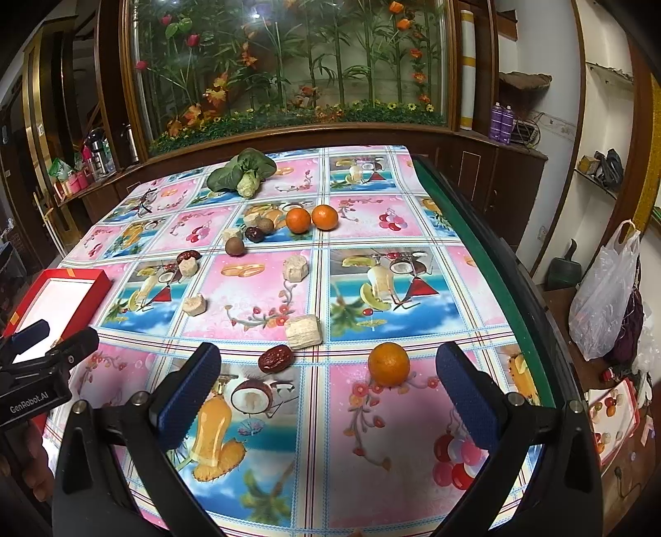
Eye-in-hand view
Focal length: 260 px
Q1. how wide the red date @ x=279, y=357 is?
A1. 1.8 cm

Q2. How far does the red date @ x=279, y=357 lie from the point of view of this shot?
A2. 17.1 cm

